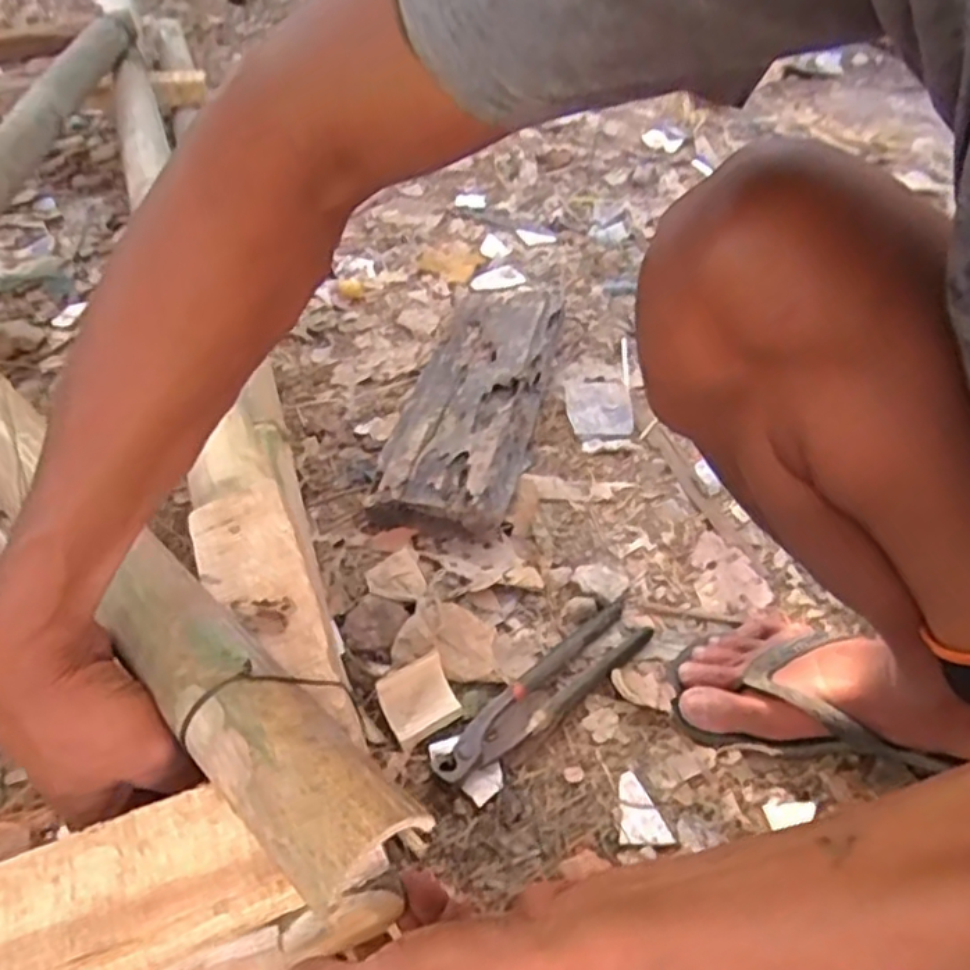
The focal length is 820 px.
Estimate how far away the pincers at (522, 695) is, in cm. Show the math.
Edges: (432, 770), (624, 610)
Real size: about 19.8 cm
Size in pixels = sqrt((624 - 432)^2 + (770 - 610)^2) = 250 px
Depth = focal length * real size / size in pixels = 820 * 19.8 / 250 = 64.9 cm
